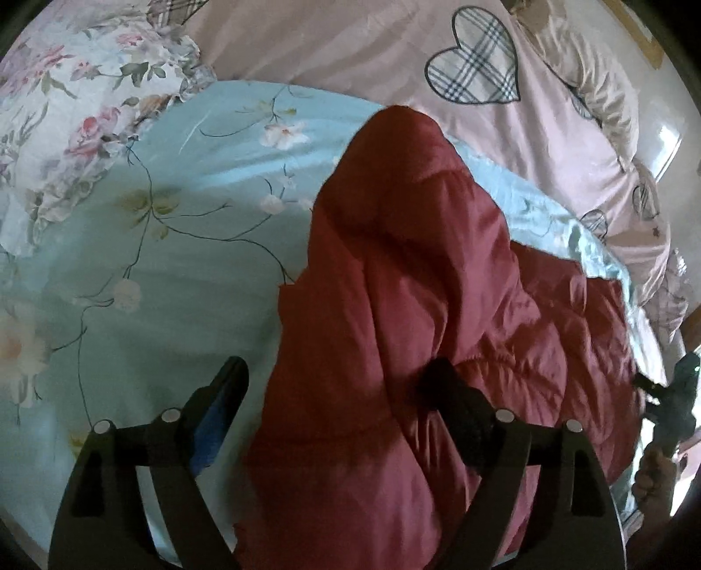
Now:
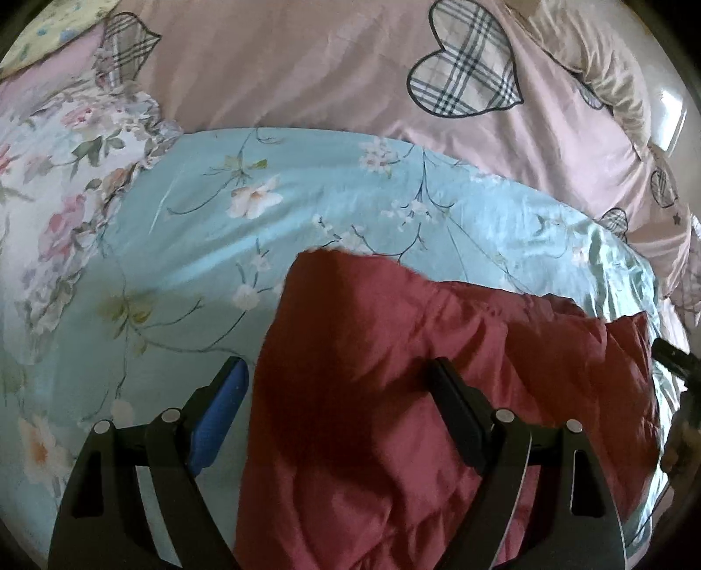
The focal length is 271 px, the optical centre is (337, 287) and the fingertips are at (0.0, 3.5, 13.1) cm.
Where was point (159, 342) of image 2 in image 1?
[181, 230]
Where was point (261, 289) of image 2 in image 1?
[287, 200]
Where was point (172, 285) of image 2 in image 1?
[200, 188]
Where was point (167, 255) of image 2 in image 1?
[196, 167]
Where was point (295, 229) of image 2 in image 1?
[317, 164]
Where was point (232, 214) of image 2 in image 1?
[264, 142]
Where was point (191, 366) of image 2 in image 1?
[212, 252]
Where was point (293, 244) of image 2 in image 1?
[315, 174]
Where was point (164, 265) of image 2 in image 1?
[192, 173]
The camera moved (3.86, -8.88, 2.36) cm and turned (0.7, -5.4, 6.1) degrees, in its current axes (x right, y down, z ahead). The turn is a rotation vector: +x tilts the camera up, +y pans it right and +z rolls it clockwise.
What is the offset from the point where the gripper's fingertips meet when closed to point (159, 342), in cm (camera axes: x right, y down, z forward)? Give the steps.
Same point in image 1: (181, 230)
Lens distortion: too large to triangulate
Depth ≈ 21.6 cm
Right of the camera ≈ -17.2 cm
Down from the camera ≈ 5.3 cm
From the fingertips = (right, down, depth) - fingertips = (-17.2, 5.3, 21.6) - (0.0, 3.5, 13.1) = (-17.2, 1.8, 8.5) cm
Between the fingers? no
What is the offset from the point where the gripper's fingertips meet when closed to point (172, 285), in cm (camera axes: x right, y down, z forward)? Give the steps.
Same point in image 1: (200, 188)
Lens distortion: too large to triangulate
Depth ≈ 24.8 cm
Right of the camera ≈ -17.4 cm
Down from the camera ≈ -0.2 cm
From the fingertips = (right, down, depth) - fingertips = (-17.4, -0.2, 24.8) - (0.0, 3.5, 13.1) = (-17.4, -3.7, 11.7) cm
Between the fingers? no
